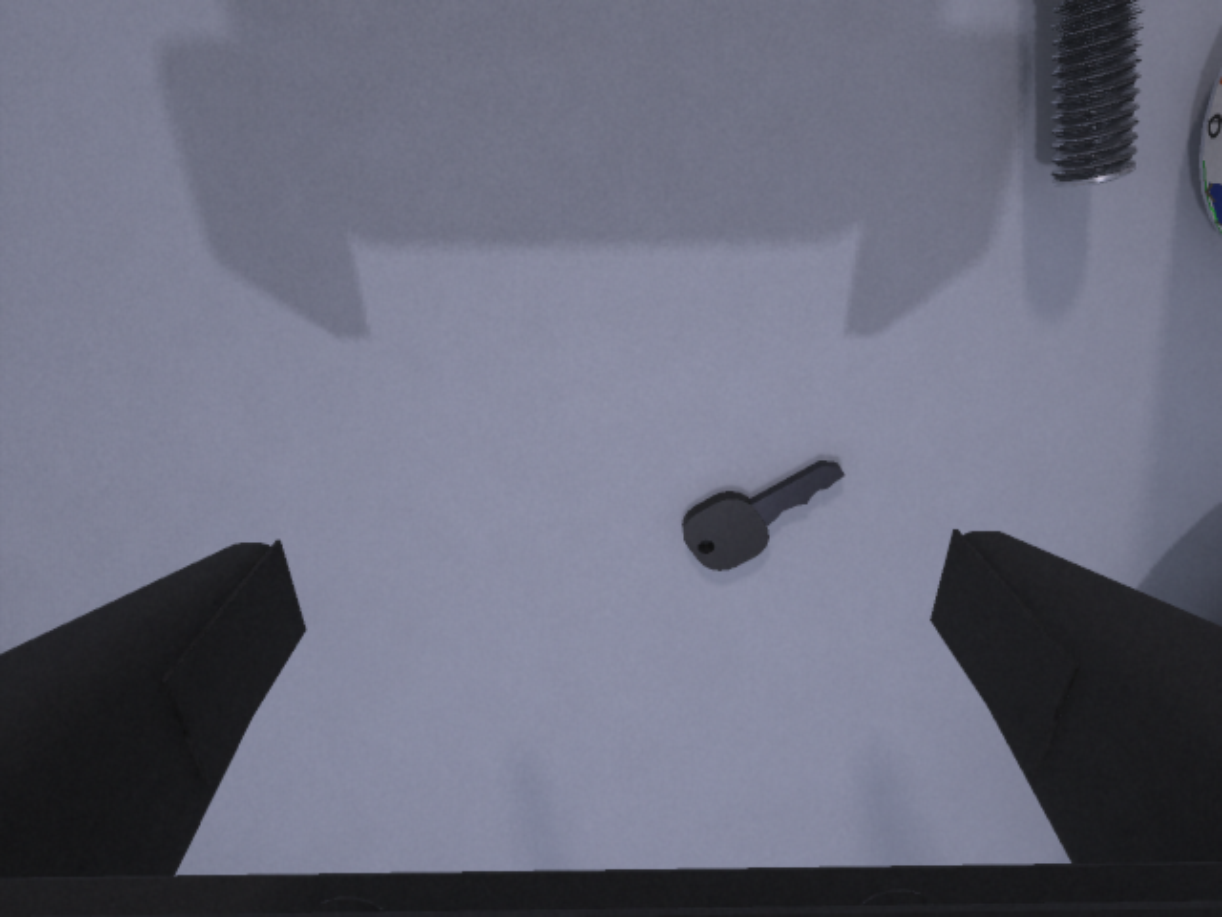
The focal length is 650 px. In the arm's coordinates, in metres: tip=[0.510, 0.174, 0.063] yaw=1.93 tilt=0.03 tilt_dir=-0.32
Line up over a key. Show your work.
Key: pixel (749, 518)
Where the gripper would land: (618, 416)
Gap right in the image ≈ 0.030 m
Gap up in the image ≈ -0.024 m
Image right, in the arm's axes = (cos(yaw), sin(yaw)) = (cos(1.93), sin(1.93)) = (-0.352, 0.936)
Image up, in the arm's axes = (-sin(yaw), cos(yaw)) = (-0.936, -0.352)
Move = gap right × image right + gap up × image up = 0.030 × (-0.352, 0.936) + (-0.024) × (-0.936, -0.352) = (0.012, 0.037) m
Goal = tip + move = (0.510, 0.174) + (0.012, 0.037) = (0.522, 0.211) m
Length of the move = √(0.012² + 0.037²) = 0.039 m
Lined up already (within 0.02 m)? 0.039 ≥ 0.02, so no
